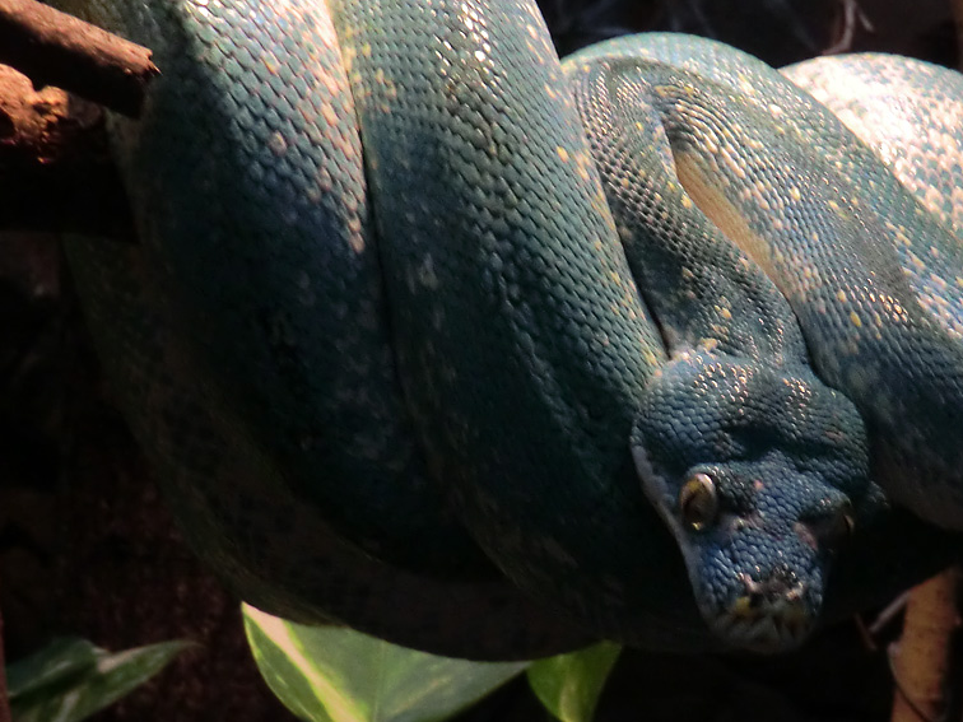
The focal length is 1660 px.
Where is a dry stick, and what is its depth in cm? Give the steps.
Position in the image: (925, 651)
Opposite edges: (912, 721), (941, 572)
Apparent span = √((941 - 912)² + (721 - 572)²) = 152 px
Real span ≈ 2.8 cm
Depth = focal length × real span / apparent span = 1660 × 2.8 / 152 = 30.6 cm
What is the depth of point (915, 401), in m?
0.176
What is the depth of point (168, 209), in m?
0.171
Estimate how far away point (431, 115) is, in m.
0.176
